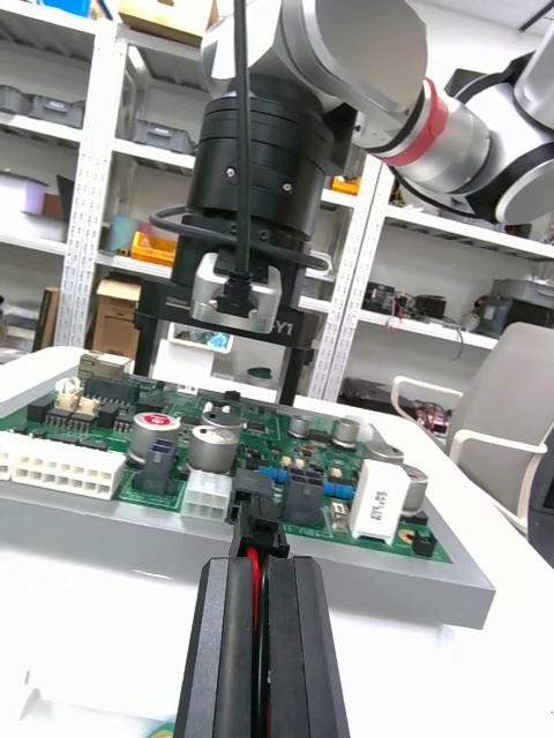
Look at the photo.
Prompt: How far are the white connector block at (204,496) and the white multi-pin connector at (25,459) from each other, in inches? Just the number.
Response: 2.3

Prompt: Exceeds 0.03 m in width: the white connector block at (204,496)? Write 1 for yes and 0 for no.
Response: 0

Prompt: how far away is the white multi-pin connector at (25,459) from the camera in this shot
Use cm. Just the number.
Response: 14.5

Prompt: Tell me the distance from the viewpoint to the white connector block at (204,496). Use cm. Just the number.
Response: 14.8

